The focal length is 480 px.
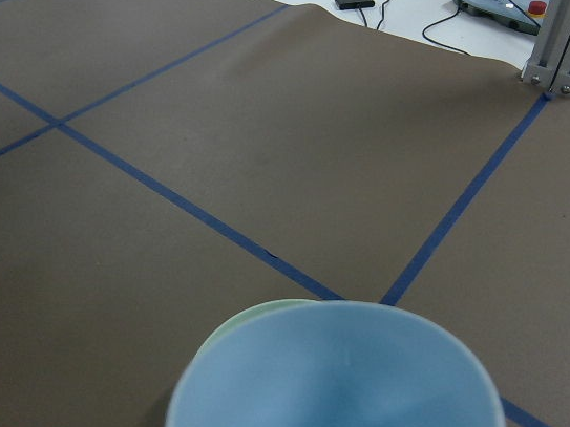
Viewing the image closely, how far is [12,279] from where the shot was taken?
381mm

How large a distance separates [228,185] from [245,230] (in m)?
0.060

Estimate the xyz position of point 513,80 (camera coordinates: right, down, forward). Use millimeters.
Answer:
(264, -154, 553)

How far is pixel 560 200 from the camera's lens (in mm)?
415

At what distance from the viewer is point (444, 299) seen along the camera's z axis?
0.350 m

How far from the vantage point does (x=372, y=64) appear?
1.953ft

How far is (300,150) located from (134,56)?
11.98 inches

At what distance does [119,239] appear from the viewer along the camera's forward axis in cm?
40.6

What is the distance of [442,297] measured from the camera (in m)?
0.352

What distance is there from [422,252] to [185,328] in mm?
189

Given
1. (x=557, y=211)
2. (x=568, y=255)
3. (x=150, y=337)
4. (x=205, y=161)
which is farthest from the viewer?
(x=205, y=161)

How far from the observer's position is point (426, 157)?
0.463 m

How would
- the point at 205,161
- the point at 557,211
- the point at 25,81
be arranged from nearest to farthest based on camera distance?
the point at 557,211, the point at 205,161, the point at 25,81

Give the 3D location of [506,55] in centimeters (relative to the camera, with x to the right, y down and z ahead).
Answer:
(36.4, -26.1, 78.7)

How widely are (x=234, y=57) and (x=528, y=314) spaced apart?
0.460m

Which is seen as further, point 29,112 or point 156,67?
point 156,67

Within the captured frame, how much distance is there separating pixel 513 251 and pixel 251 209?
216 mm

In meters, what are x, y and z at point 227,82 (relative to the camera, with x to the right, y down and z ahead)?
(-0.069, -0.158, 0.580)

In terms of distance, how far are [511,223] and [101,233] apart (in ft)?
1.126

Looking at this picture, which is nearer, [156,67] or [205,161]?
[205,161]

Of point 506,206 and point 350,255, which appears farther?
point 506,206

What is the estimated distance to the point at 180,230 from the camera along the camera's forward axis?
1.348 ft

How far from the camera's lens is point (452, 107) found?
0.521m
